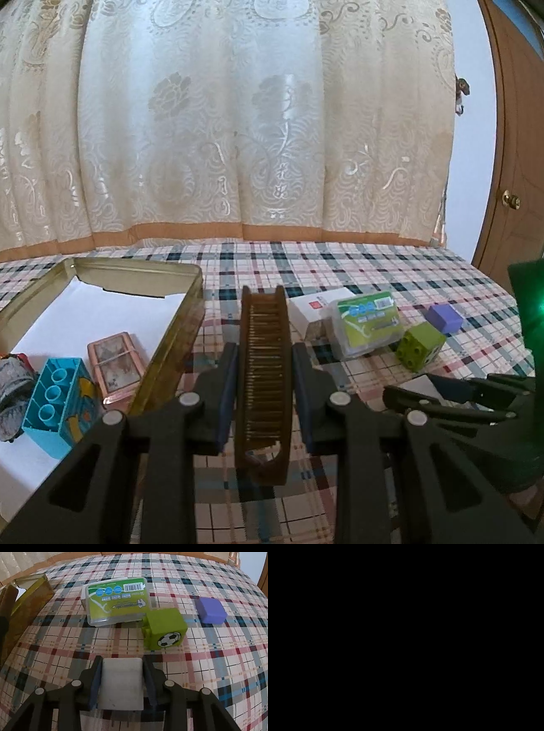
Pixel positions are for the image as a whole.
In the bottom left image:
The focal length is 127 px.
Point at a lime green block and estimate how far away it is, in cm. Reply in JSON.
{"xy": [163, 631], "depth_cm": 11.5}
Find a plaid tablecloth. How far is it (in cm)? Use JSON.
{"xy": [223, 670], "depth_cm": 10.6}
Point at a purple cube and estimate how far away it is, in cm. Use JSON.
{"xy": [211, 610], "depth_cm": 14.1}
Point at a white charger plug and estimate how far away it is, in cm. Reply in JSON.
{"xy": [121, 685], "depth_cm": 9.8}
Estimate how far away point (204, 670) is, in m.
0.111
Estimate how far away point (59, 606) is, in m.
0.209
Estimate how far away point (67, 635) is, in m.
0.163
